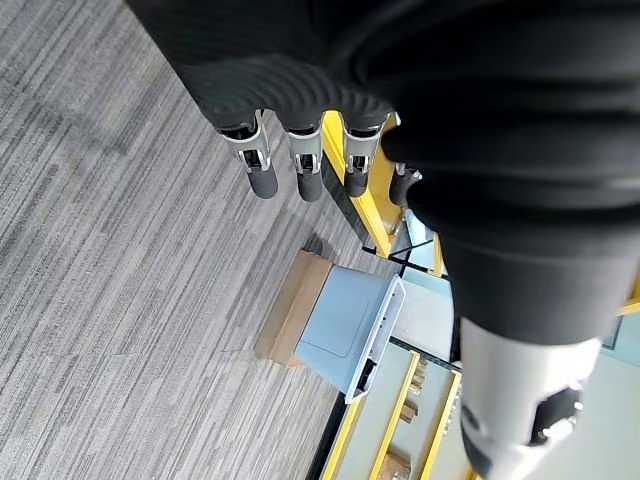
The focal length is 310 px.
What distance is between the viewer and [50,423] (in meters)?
0.563

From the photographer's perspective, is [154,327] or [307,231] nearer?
[154,327]

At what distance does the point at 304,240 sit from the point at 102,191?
626mm

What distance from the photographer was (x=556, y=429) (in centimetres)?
6.1

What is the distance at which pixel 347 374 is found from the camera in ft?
3.018

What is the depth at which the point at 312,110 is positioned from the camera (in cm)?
9.3

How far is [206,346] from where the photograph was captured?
2.730 ft

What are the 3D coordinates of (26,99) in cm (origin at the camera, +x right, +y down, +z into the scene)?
(-40.8, -21.5, 42.0)

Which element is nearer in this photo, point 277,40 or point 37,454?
point 277,40

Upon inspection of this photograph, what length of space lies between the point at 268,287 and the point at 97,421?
0.507 metres

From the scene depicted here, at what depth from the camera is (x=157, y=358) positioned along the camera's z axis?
2.352 ft

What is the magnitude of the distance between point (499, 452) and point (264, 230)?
86.0 centimetres

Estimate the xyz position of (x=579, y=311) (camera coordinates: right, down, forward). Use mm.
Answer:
(42, 9, 53)

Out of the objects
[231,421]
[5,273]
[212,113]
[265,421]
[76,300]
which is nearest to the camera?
[212,113]

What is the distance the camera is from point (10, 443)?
51.4 centimetres

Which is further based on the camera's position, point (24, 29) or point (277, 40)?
point (24, 29)

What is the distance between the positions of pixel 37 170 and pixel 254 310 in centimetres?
61.3

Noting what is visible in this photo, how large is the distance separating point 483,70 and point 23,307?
0.673m

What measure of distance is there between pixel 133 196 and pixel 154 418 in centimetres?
53.8

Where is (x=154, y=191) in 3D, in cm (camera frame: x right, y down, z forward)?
(-32.9, -12.7, 59.9)

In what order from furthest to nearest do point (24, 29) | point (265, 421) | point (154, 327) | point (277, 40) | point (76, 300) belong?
point (265, 421) → point (154, 327) → point (76, 300) → point (24, 29) → point (277, 40)

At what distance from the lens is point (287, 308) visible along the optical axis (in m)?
1.037

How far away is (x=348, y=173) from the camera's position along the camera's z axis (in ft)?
0.569
